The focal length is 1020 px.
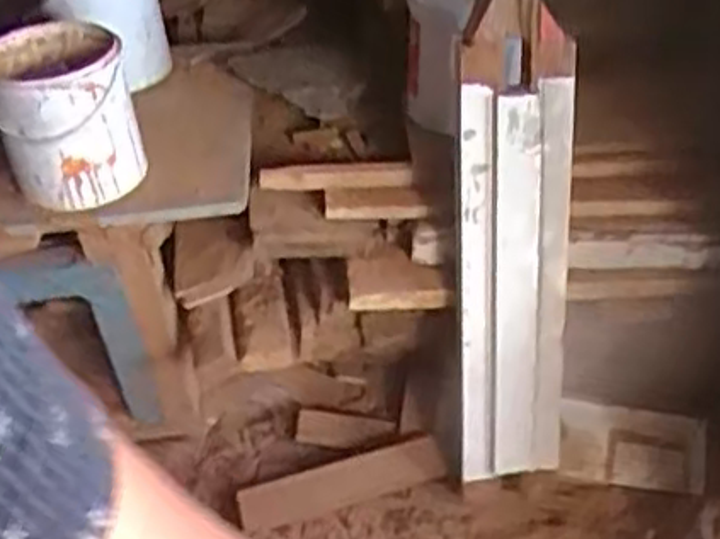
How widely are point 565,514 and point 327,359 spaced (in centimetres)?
46.1

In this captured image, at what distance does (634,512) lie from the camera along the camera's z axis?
1618mm

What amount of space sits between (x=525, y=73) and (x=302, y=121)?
45.9 centimetres

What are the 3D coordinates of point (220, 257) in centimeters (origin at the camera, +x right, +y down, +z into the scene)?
(-20.3, -1.8, 149.9)

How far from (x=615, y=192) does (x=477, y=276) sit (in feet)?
0.922

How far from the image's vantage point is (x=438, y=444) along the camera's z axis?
5.505 ft

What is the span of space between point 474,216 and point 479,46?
247 mm

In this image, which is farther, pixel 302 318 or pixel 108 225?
pixel 302 318

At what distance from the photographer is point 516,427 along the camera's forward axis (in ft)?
5.093

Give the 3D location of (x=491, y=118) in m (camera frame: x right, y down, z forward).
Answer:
(0.168, -0.194, 1.293)

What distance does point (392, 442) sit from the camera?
67.16 inches

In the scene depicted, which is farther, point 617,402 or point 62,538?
point 617,402

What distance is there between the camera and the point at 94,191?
4.432 ft

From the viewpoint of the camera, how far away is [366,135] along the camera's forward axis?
158.3 centimetres

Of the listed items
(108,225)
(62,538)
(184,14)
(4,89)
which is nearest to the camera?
(62,538)

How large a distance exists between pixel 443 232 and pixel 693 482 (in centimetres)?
66.3

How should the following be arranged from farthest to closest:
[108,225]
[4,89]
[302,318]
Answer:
[302,318], [108,225], [4,89]

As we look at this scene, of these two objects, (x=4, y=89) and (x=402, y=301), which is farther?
(x=402, y=301)

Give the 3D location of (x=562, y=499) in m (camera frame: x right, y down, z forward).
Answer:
(0.328, 0.372, 1.650)

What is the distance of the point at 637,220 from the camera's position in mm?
1465

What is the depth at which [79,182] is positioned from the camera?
1.333m

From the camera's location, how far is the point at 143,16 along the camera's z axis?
1600mm
